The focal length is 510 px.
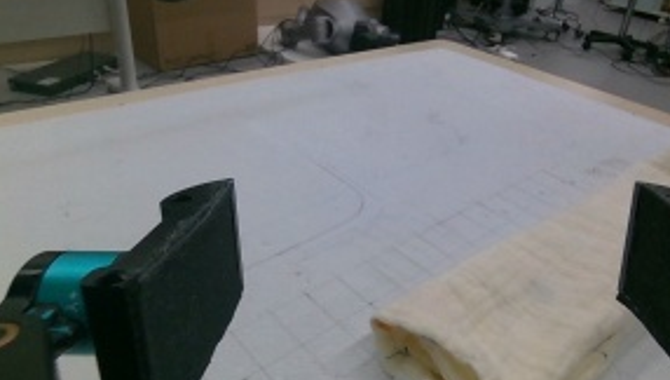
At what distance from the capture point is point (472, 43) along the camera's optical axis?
316.2 cm

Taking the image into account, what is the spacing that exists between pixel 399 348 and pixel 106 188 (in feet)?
0.686

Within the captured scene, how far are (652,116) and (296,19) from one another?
2388mm

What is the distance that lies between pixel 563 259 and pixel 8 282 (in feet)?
0.864

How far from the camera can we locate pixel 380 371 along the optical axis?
209 millimetres

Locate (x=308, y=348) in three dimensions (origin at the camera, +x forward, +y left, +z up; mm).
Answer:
(218, 11, -67)

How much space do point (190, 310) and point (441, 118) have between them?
38.7 centimetres

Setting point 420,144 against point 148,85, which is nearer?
point 420,144

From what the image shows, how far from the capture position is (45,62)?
7.608 feet

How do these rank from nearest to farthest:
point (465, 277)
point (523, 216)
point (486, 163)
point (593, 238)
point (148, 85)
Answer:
1. point (465, 277)
2. point (593, 238)
3. point (523, 216)
4. point (486, 163)
5. point (148, 85)

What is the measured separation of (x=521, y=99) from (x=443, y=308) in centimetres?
35.3

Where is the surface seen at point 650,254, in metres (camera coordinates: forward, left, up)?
(0.088, -0.058, -0.012)

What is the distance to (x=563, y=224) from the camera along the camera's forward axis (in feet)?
0.893

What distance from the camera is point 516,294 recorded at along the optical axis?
226 millimetres

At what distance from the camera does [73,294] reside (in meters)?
0.077

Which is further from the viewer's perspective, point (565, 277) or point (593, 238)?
point (593, 238)

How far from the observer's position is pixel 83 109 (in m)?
0.432

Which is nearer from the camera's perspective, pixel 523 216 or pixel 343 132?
pixel 523 216

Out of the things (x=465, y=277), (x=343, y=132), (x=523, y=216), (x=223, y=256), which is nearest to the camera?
(x=223, y=256)

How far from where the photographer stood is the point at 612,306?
214 mm

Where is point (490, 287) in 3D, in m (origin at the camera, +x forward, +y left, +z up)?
(0.226, -0.071, -0.044)

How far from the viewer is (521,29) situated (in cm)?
334.9
